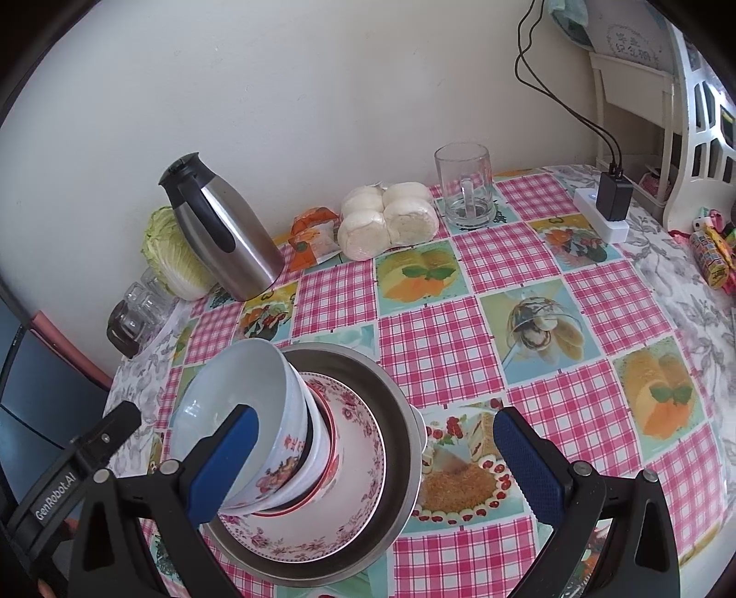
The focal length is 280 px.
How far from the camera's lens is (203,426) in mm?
173

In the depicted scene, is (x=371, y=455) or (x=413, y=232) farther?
(x=413, y=232)

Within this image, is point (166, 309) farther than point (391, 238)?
Yes

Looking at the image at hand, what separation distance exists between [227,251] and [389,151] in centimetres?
36.4

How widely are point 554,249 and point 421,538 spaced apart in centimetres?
38.1

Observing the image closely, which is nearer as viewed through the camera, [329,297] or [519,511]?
[519,511]

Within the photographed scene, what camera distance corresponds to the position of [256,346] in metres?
0.175

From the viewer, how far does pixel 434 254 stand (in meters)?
0.388

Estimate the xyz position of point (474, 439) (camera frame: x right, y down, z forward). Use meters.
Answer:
(0.093, 0.106, 0.234)

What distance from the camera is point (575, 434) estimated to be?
19.8cm

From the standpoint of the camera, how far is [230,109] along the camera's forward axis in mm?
374

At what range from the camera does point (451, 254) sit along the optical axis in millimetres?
377

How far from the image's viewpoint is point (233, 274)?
0.441 m

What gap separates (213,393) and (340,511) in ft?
0.463

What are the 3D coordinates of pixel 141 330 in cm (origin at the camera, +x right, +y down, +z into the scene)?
(-60.0, 1.6, 55.1)

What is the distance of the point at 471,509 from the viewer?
0.640ft

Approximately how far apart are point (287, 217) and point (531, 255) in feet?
1.652

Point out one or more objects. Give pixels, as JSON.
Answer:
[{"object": "glass mug", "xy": [467, 191]}]
